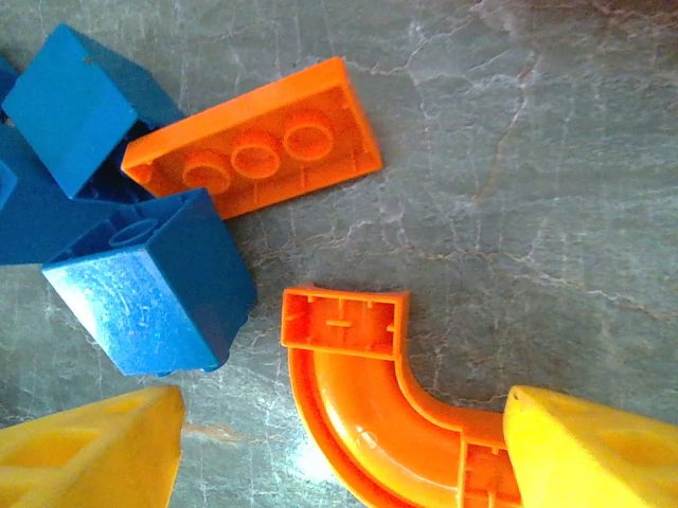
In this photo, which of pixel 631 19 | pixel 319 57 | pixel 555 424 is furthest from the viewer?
pixel 319 57

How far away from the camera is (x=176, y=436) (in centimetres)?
8.9

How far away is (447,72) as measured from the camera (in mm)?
115

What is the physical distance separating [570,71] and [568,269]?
5.2 centimetres

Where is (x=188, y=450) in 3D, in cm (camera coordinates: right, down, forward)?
(-5.3, 6.9, 14.1)

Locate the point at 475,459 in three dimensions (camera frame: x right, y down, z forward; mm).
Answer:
(32, 51, 99)

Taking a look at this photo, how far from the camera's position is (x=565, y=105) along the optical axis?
0.107 m

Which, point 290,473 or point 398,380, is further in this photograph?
point 290,473

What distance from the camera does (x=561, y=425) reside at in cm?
7.2

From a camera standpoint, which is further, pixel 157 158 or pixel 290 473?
pixel 290 473

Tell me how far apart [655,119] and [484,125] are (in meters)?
0.040

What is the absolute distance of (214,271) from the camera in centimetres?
11.1

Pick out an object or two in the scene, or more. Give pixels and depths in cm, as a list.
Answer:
- upturned orange plate (254, 143): 10.7 cm
- orange arch (356, 407): 11.1 cm
- table (551, 159): 10.9 cm
- blue brick (148, 280): 9.4 cm

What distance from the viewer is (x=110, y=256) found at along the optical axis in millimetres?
91

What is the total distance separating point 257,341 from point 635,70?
12.9 centimetres

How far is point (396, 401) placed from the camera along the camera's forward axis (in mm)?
110

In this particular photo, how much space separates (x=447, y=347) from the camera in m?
0.117
